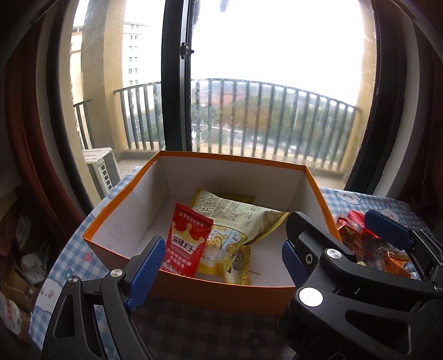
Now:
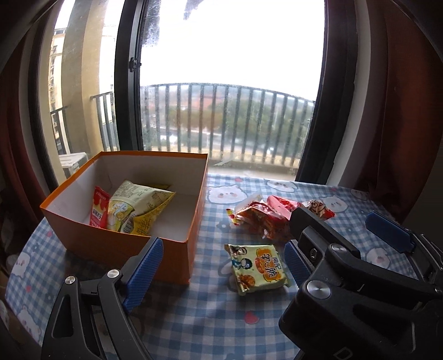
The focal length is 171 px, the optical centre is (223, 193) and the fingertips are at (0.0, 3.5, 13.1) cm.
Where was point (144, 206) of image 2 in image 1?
[255, 232]
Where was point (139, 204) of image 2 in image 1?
[252, 230]
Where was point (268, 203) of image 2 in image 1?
[350, 218]
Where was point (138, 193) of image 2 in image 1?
[246, 215]
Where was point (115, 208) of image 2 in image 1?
[219, 238]
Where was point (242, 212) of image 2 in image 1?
[338, 230]
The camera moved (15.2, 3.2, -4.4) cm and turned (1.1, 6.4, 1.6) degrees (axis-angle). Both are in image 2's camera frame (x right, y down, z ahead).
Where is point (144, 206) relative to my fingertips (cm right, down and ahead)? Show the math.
In image 1: (255, 232)
Lens distortion: too large to triangulate
Estimated depth ~ 26.3 cm
Right of the camera ~ -13.3 cm
Down from the camera ~ 2.2 cm
Offset = (right, down, depth) - fingertips = (-13.3, 2.2, 26.3) - (0.0, 3.5, 13.1) = (-13.3, -1.3, 13.2) cm
Between the fingers? no
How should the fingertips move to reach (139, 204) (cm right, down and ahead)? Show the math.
In image 1: (252, 230)
Lens distortion: too large to triangulate
Estimated depth ~ 25.7 cm
Right of the camera ~ -13.9 cm
Down from the camera ~ 1.8 cm
Offset = (right, down, depth) - fingertips = (-13.9, 1.8, 25.7) - (0.0, 3.5, 13.1) = (-13.9, -1.7, 12.6) cm
Between the fingers? no
